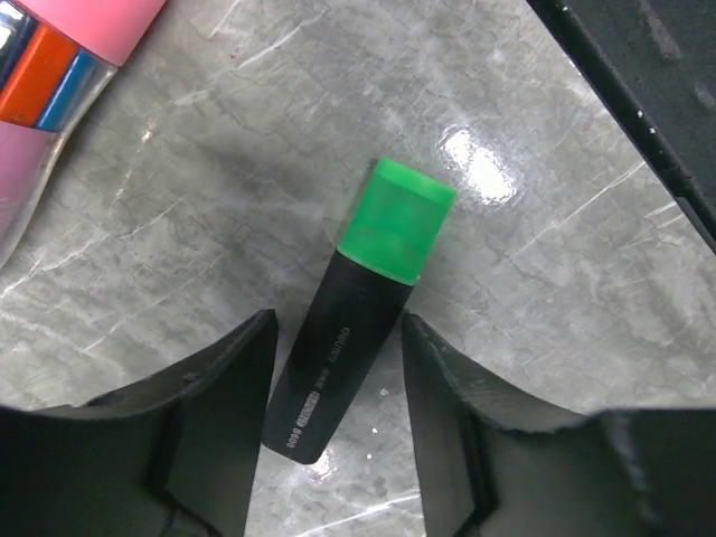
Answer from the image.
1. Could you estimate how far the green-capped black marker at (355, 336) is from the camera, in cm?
About 13.6 cm
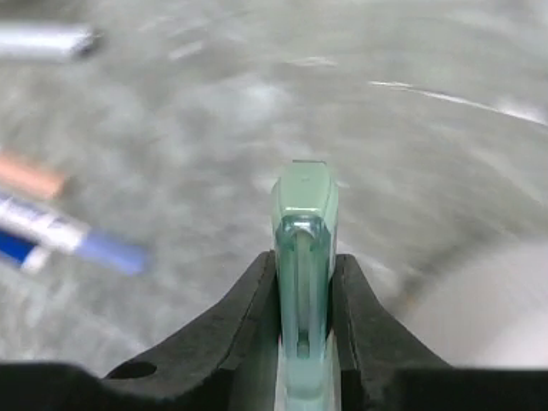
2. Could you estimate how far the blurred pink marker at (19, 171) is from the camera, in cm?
About 26.3 cm
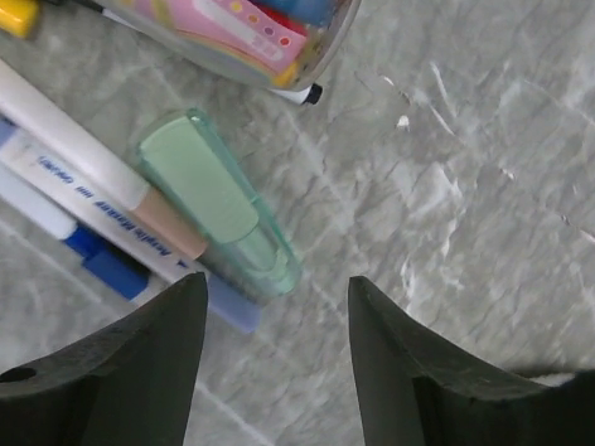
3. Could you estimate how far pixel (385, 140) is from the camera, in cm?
About 19.0 cm
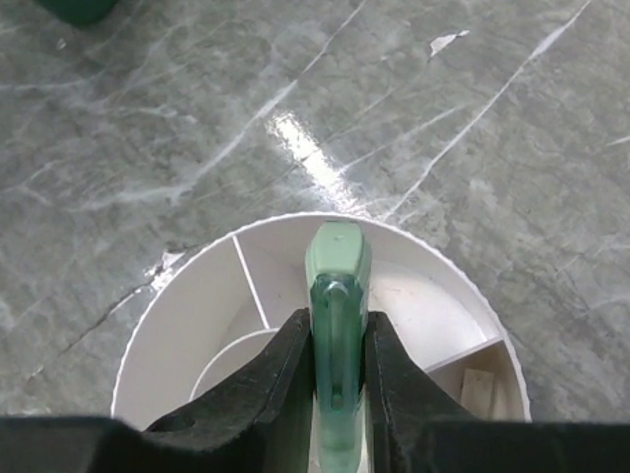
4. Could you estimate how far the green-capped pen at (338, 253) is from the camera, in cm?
About 11.7 cm
